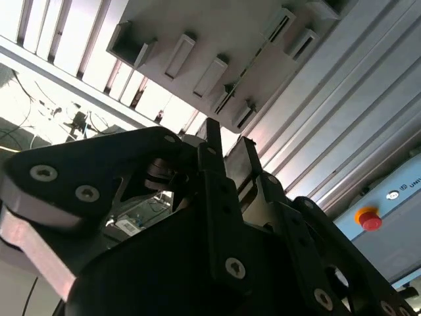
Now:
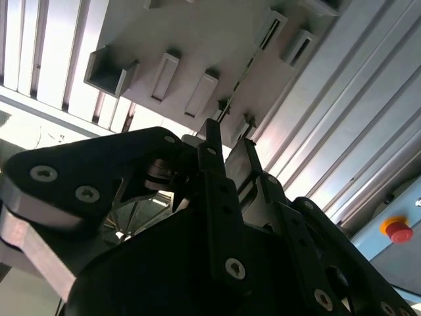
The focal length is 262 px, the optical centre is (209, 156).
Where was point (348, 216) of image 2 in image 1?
[328, 205]
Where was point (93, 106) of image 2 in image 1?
[107, 77]
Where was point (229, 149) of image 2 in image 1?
[229, 131]
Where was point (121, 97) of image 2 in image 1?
[135, 71]
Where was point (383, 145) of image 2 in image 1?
[364, 142]
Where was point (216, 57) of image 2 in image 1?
[228, 44]
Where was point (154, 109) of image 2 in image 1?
[164, 86]
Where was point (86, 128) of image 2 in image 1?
[97, 98]
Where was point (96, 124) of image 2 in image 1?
[107, 94]
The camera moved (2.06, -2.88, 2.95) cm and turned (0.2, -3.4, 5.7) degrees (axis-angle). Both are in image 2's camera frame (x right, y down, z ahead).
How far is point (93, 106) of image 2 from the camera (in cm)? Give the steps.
Same point in image 1: (107, 77)
Lens distortion: small
Corrected for the turn = (107, 77) rotated by (-0.2, 3.4, -5.7) degrees = (118, 89)
Disparity in x = 118 − 93 = 25 px
Pixels from centre = 118 − 209 = -91 px
Depth = (focal length × move right − pixels from centre × move ahead) / disparity = (262 × 2.06 − (-91) × 2.95) / 25 = (539.72 − (-268.45)) / 25 = 808.17 / 25 = 32.3 cm
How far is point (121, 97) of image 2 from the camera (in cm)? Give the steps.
Same point in image 1: (135, 71)
Lens distortion: small
Corrected for the turn = (135, 71) rotated by (-0.2, 3.4, -5.7) degrees = (144, 80)
Disparity in x = 144 − 121 = 23 px
Pixels from centre = 144 − 209 = -65 px
Depth = (focal length × move right − pixels from centre × move ahead) / disparity = (262 × 2.06 − (-65) × 2.95) / 23 = (539.72 − (-191.75)) / 23 = 731.47 / 23 = 31.8 cm
